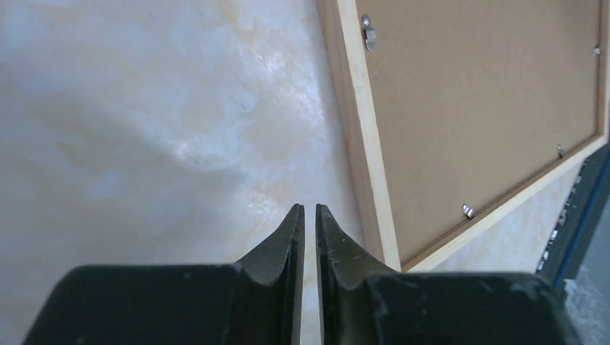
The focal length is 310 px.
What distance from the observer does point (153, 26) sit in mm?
155

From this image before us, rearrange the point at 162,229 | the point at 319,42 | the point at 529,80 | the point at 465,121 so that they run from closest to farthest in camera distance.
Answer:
the point at 162,229 → the point at 319,42 → the point at 465,121 → the point at 529,80

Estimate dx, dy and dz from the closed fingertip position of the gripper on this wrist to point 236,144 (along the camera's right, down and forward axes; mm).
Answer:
(-44, -36, 36)

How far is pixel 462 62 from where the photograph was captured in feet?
0.90

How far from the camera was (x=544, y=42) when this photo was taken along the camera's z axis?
34.9cm

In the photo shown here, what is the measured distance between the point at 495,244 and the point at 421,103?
0.21 meters

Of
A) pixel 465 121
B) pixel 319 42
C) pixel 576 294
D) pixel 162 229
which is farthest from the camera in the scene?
pixel 576 294

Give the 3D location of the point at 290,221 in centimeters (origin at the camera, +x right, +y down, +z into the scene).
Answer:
(-0.7, 1.9, 11.9)

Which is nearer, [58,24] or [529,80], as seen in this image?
[58,24]

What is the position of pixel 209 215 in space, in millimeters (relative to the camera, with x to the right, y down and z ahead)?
(-59, 25, 182)

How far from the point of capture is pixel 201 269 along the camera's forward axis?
3.4 centimetres

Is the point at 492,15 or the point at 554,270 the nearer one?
the point at 492,15

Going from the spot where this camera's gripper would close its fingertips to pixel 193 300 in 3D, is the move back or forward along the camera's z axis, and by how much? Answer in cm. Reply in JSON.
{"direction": "back", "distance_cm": 11.8}

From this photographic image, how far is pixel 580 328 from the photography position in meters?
0.51

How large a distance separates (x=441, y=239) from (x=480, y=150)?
97 mm

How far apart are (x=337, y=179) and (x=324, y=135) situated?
34mm

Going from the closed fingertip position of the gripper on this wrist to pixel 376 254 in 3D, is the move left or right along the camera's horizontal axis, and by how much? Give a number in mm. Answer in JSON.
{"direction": "right", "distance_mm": 53}

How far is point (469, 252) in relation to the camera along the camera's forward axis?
33.0cm

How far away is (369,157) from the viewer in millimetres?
227

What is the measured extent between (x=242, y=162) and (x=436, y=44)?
19.1 cm

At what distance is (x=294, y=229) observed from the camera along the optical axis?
0.354 feet

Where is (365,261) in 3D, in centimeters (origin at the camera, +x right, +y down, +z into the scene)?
(1.5, 2.4, 8.2)

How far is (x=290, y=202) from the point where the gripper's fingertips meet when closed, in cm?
6.1

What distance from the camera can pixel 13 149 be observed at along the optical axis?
134mm

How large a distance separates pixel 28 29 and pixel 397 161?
0.759ft

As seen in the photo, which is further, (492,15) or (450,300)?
(492,15)

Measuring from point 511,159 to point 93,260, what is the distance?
0.38 meters
